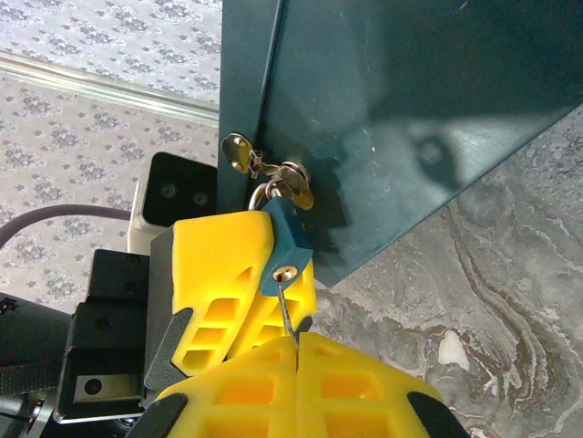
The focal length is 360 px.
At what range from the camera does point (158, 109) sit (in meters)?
0.777

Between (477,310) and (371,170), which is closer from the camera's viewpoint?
(371,170)

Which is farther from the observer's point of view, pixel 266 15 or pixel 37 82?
pixel 37 82

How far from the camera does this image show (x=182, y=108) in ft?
2.571

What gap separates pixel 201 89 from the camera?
74.6cm

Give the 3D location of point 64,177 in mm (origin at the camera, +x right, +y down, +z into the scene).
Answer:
(-452, -83, 697)

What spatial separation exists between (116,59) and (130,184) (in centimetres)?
24.2

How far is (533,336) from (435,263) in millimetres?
68

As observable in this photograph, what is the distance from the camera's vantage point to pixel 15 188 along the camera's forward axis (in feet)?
2.189

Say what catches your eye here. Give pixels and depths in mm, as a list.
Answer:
- thin key (283, 306): 115 mm
- padlock (287, 239): 110 mm

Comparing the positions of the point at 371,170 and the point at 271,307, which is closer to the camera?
the point at 371,170

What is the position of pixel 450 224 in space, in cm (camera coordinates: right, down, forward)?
(8.8, 0.3, 19.8)

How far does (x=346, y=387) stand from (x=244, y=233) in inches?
2.34

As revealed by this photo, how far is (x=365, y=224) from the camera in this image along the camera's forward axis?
0.397ft

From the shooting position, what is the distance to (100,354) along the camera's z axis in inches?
5.61

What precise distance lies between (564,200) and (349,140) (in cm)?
10.1

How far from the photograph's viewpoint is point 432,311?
0.658 feet

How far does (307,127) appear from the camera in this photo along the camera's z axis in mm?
104
